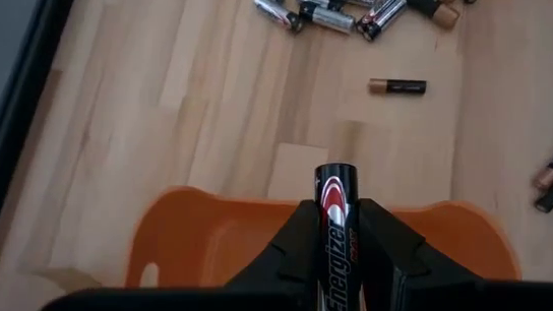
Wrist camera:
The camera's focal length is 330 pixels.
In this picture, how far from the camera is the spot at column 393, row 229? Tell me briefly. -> 8.0 cm, roughly.
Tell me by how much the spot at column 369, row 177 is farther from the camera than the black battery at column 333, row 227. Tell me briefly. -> I'd say 15.3 cm.
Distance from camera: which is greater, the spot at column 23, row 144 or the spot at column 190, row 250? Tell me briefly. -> The spot at column 23, row 144 is the farther one.
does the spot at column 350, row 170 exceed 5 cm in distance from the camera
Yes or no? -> Yes
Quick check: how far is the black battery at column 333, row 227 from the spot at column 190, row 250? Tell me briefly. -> Close to 17.4 cm.
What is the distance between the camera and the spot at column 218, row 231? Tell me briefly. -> That's 26.0 cm.
